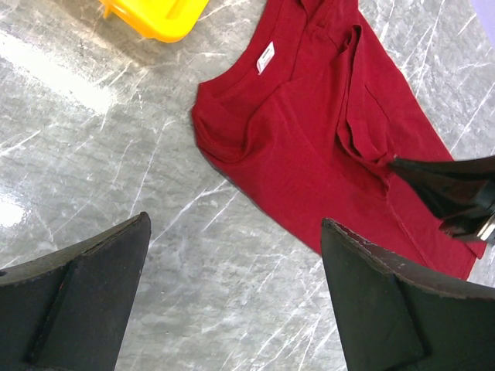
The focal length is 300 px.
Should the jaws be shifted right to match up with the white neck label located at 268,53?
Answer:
yes
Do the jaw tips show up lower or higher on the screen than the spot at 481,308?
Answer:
In the picture, the jaw tips appear higher than the spot at 481,308.
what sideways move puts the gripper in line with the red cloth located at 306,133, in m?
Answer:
The left-right offset of the red cloth located at 306,133 with respect to the end effector is 0.073 m to the right.
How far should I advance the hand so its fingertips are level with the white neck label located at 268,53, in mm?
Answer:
The axial distance from the jaws to the white neck label located at 268,53 is 217 mm.
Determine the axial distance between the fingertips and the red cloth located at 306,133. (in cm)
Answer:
The gripper's remaining advance to be level with the red cloth located at 306,133 is 18.9 cm.
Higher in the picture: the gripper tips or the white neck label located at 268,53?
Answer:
In the picture, the white neck label located at 268,53 appears higher than the gripper tips.
